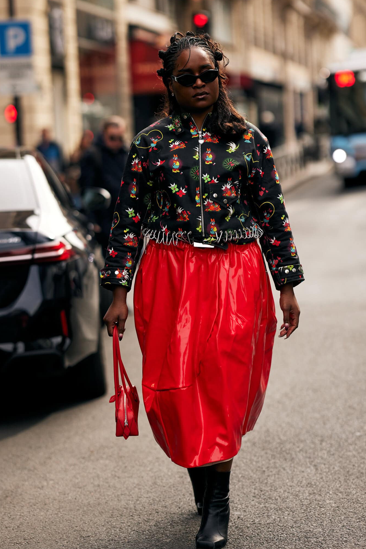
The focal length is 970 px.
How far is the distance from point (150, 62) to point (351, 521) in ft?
73.0

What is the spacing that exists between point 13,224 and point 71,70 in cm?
1658

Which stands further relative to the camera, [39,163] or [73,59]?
[73,59]

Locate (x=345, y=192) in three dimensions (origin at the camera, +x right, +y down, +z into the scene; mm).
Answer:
(3999, -2004, 23867)

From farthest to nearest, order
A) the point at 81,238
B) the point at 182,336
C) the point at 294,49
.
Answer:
the point at 294,49
the point at 81,238
the point at 182,336

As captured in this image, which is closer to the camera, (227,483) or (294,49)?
(227,483)

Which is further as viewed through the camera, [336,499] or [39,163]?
[39,163]

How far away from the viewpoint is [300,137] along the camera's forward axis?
1413 inches

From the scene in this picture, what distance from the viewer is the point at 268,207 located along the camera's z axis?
3.58 metres

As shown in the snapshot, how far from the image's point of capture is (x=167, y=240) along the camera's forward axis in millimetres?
3534

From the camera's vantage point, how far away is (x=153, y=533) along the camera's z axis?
371 cm

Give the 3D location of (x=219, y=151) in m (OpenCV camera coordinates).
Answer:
(0.13, -0.44, 3.49)

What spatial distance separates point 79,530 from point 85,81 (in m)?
19.5

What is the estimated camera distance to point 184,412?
11.2 feet

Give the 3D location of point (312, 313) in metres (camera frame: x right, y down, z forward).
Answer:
(1.15, 0.35, 8.64)

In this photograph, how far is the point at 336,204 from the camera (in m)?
20.7

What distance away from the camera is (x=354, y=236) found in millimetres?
14752

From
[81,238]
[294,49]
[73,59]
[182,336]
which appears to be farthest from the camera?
[294,49]

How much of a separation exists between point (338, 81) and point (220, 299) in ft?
71.3

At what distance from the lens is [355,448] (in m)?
4.69

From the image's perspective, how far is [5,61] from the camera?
12295 mm

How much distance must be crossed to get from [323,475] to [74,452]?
1.31m

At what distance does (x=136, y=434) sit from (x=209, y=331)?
1.61 ft
